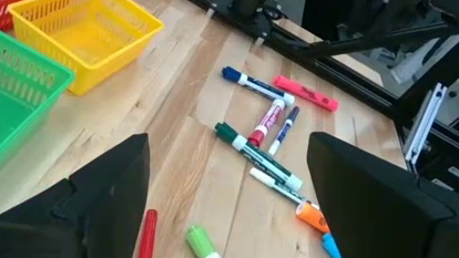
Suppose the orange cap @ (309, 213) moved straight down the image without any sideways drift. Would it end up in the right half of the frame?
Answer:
yes
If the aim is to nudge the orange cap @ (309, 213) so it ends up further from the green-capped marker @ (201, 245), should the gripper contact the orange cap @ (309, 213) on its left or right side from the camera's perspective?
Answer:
left
